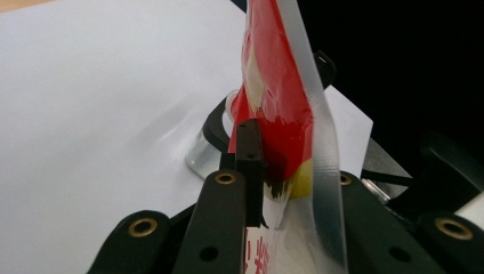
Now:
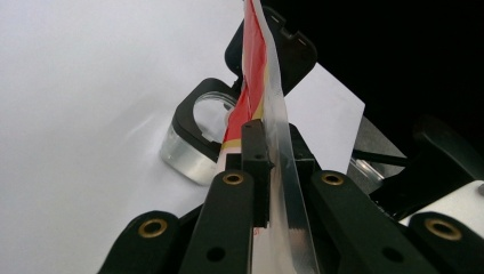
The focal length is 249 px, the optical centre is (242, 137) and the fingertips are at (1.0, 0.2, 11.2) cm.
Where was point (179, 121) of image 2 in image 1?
[210, 127]
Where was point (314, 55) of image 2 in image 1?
[333, 72]
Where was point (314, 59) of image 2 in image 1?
[333, 76]
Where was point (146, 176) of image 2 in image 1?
[172, 181]
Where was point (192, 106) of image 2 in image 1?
[221, 114]
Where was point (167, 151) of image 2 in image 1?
[191, 157]
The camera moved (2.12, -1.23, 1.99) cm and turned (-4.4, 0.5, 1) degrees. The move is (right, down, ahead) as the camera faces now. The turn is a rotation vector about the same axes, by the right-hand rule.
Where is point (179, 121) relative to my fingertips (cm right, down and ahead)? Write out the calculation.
Match in image 1: (210, 127)
Lens distortion: small
Corrected for the turn = (210, 127) rotated by (4.4, -0.5, -1) degrees = (207, 108)
Parallax in x = 207 - 179 = 28 px
Pixels from centre = 207 - 242 = -35 px
Depth = (focal length * move right - pixels from centre * move ahead) / parallax = (249 * 2.12 - (-35) * 1.99) / 28 = (527.88 - (-69.65)) / 28 = 597.53 / 28 = 21.3 cm
Right of the camera = (x - centre x) * depth / focal length = (179 - 242) * 21.3 / 249 = -5.4 cm
Down from the camera = (y - centre y) * depth / focal length = (121 - 137) * 21.3 / 249 = -1.4 cm
Offset = (right, down, depth) - fingertips = (-5.4, -1.4, 21.3) - (1.0, 0.2, 11.2) = (-6.4, -1.6, 10.1) cm
Between the fingers? no
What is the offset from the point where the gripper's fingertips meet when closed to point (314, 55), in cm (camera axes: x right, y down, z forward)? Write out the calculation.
Match in image 1: (333, 72)
Lens distortion: small
Corrected for the turn = (333, 72) rotated by (4.4, -0.5, -1) degrees = (331, 50)
Parallax in x = 331 - 314 = 17 px
Pixels from centre = 331 - 242 = 89 px
Depth = (focal length * move right - pixels from centre * move ahead) / parallax = (249 * 2.12 - 89 * 1.99) / 17 = (527.88 - 177.11) / 17 = 350.77 / 17 = 20.6 cm
Right of the camera = (x - centre x) * depth / focal length = (314 - 242) * 20.6 / 249 = 6.0 cm
Down from the camera = (y - centre y) * depth / focal length = (55 - 137) * 20.6 / 249 = -6.8 cm
Offset = (right, down, depth) - fingertips = (6.0, -6.8, 20.6) - (1.0, 0.2, 11.2) = (5.0, -7.0, 9.4) cm
Between the fingers? no
